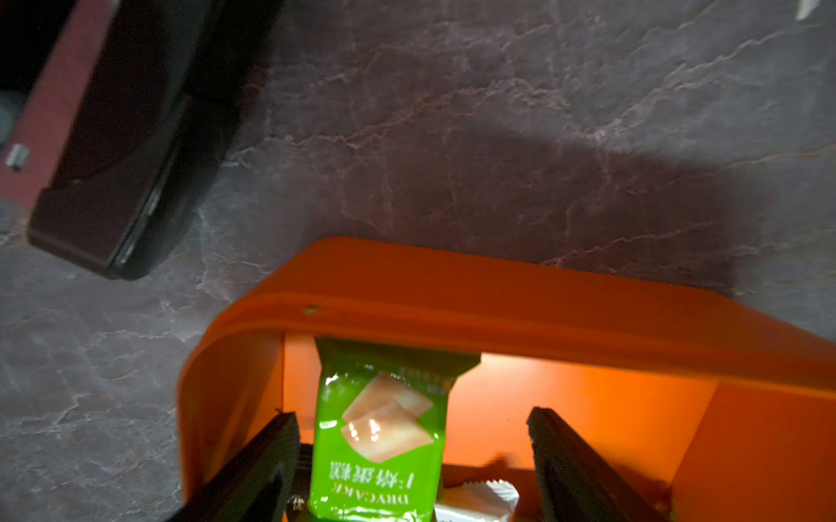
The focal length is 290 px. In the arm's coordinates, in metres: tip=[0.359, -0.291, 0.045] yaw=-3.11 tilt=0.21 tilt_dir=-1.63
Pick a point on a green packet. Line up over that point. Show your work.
Green packet: pixel (379, 442)
Going straight down, the gripper lands at: (415, 425)
Gap right in the image ≈ -0.011 m
Gap up in the image ≈ -0.003 m
Image right, in the arm's axes = (cos(yaw), sin(yaw)) = (cos(-3.11), sin(-3.11)) = (-1.000, -0.032)
Image up, in the arm's axes = (-sin(yaw), cos(yaw)) = (0.032, -1.000)
Move = gap right × image right + gap up × image up = -0.011 × (-1.000, -0.032) + (-0.003) × (0.032, -1.000) = (0.011, 0.003) m
Target = tip + move = (0.359, -0.291) + (0.011, 0.003) = (0.370, -0.288) m
Length of the move = √(0.011² + 0.003²) = 0.011 m
Lined up to begin with (within 0.02 m)? 0.011 < 0.02, so yes
